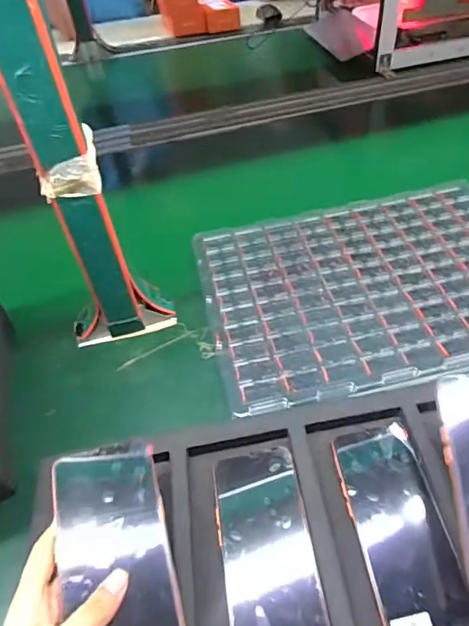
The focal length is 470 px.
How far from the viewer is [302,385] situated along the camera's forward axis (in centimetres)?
52.4

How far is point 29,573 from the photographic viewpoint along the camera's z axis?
0.35 meters

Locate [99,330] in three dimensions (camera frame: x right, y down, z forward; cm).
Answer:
(-16.5, 1.9, 59.2)

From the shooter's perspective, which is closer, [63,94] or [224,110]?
[63,94]

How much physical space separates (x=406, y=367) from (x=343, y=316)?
96 mm

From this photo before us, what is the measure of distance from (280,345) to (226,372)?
0.07m

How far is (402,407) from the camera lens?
0.48m

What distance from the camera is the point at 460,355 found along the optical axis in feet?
1.75

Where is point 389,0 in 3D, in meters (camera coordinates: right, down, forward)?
(0.338, -0.683, 0.927)

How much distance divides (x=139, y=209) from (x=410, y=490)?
4.484ft

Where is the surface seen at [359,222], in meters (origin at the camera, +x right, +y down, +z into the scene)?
(0.189, -0.137, 0.685)

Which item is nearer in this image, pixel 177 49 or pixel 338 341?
pixel 338 341

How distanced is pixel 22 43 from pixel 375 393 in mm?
453

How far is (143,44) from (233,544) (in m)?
1.26

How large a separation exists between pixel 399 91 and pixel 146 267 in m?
1.04

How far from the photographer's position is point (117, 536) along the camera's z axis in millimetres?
378

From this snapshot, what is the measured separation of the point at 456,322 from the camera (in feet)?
1.84

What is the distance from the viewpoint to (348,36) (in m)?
1.37

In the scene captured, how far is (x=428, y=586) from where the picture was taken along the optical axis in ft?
1.29

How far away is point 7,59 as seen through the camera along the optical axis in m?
0.34

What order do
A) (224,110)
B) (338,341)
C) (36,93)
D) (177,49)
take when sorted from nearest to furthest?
(36,93)
(338,341)
(224,110)
(177,49)

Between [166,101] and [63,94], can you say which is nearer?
[63,94]

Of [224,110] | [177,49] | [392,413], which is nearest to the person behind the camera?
[392,413]
